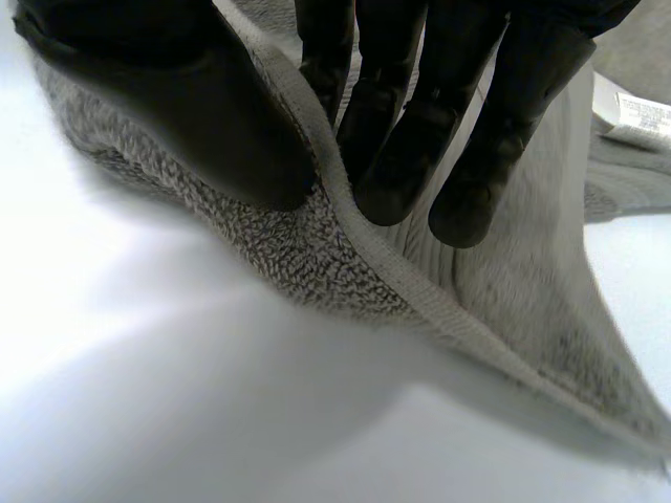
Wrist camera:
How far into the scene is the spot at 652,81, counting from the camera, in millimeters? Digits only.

511

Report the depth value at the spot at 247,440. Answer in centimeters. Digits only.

14.7

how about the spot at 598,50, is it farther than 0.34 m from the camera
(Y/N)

Y

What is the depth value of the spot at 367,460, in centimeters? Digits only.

15.1

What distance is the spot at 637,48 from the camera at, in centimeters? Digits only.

51.3

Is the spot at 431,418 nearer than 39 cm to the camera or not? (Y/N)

Y

